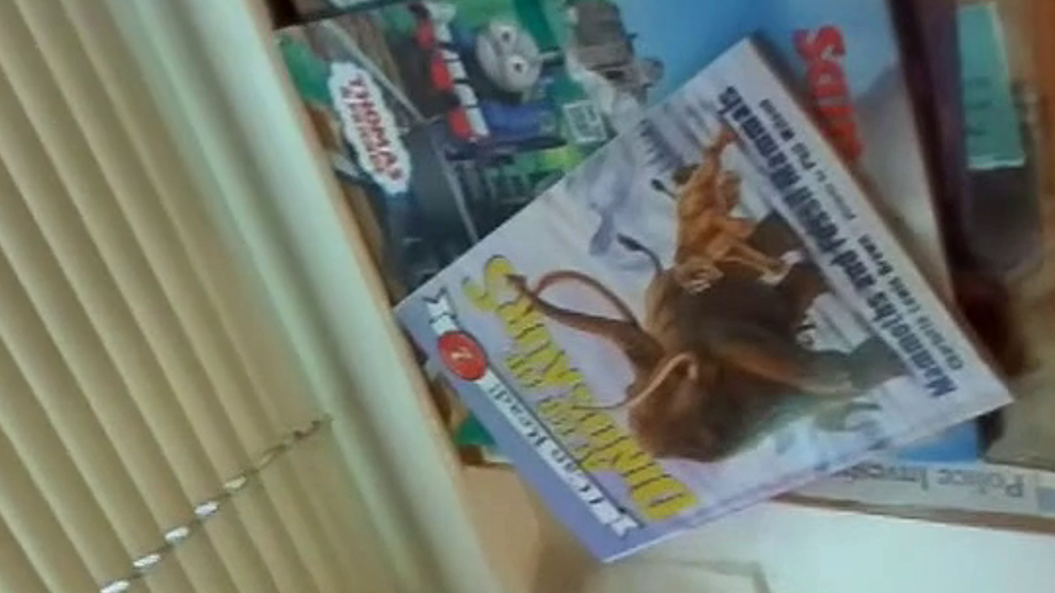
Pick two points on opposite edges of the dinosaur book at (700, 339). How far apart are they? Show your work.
Actual size ≈ 14.8 cm
Endpoints: (574, 169), (805, 482)
Size in pixels = sqrt((805 - 574)^2 + (482 - 169)^2) = 389 px
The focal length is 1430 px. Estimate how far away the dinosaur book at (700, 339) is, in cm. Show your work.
Depth = focal length * actual size / size in pixels = 1430 * 14.8 / 389 = 54.4 cm
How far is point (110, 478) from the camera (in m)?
0.594
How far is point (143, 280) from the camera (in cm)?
59.3
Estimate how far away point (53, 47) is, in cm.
55.1
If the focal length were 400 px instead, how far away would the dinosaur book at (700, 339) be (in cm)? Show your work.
Depth = focal length * actual size / size in pixels = 400 * 14.8 / 389 = 15.2 cm
